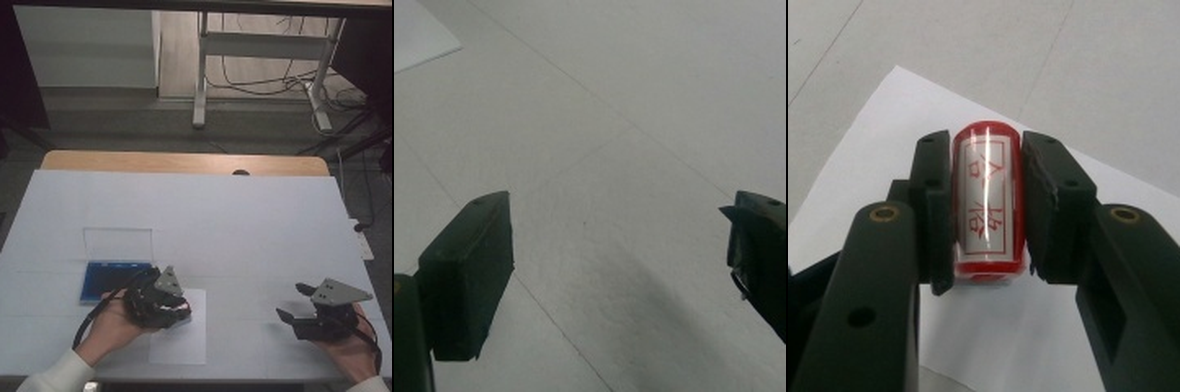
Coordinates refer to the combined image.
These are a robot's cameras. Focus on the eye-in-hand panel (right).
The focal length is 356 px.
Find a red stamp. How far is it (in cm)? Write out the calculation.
Position in the image: (988, 203)
Endpoints: (986, 121), (990, 279)
Size in pixels = √((990 − 986)² + (279 − 121)²) = 158 px
True size ≈ 4.8 cm
Depth = focal length × true size / size in pixels = 356 × 4.8 / 158 = 10.8 cm
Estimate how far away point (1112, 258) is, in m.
0.070
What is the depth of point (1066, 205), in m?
0.083
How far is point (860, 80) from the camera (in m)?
0.157
